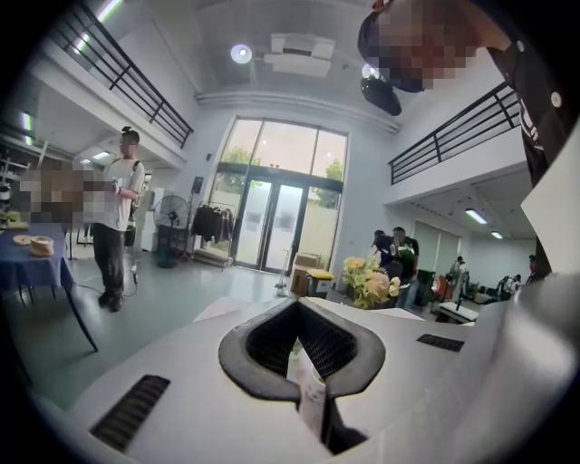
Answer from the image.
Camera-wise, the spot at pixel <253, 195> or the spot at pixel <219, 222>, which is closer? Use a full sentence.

Of the spot at pixel <253, 195> and the spot at pixel <219, 222>, the camera is closer to the spot at pixel <219, 222>.

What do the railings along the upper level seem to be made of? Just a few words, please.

Dark painted metal

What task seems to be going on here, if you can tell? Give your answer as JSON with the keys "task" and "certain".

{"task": "possibly holding a thin, pale, paper-like item in the black gripper", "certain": false}

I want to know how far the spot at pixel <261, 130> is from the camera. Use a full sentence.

The estimated depth of the spot at pixel <261, 130> from the camera is 11 feet.

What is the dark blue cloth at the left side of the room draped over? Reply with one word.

Table

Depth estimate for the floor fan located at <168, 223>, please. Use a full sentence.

Seen from the camera, the floor fan located at <168, 223> lies at a depth of 8 feet.

